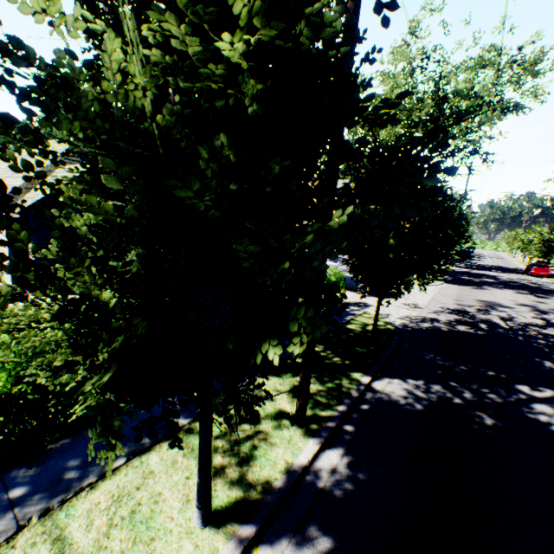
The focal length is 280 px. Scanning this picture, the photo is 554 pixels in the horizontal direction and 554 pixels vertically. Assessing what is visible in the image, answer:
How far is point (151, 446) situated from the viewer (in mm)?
4520

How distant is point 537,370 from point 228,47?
12.0m

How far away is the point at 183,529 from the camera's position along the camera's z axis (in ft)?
11.1

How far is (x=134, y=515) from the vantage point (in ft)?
11.4

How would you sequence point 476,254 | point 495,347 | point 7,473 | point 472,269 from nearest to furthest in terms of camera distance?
1. point 7,473
2. point 495,347
3. point 472,269
4. point 476,254

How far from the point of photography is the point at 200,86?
1.54 m

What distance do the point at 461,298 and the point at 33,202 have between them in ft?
74.4

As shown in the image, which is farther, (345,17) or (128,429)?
(128,429)

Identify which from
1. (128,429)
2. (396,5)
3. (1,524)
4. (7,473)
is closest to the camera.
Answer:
(396,5)

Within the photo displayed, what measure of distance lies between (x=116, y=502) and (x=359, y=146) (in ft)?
16.4

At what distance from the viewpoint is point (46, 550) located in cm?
305

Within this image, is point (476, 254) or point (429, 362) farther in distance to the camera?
point (476, 254)

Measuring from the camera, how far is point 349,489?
423cm

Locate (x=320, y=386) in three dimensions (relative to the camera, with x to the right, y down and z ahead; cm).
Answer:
(104, 262, 662)

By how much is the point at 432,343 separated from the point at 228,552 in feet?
30.7

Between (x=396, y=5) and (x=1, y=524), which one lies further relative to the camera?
(x=1, y=524)

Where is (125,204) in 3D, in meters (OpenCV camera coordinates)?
(-1.48, -0.71, 2.71)

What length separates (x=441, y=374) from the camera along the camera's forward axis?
26.2 feet

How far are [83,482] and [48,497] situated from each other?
0.38 metres

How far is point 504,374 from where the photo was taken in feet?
27.3

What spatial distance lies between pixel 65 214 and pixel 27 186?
45.4 feet

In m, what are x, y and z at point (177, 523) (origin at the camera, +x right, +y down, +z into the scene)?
(-1.23, 3.06, 3.44)

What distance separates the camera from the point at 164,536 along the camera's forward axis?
329cm
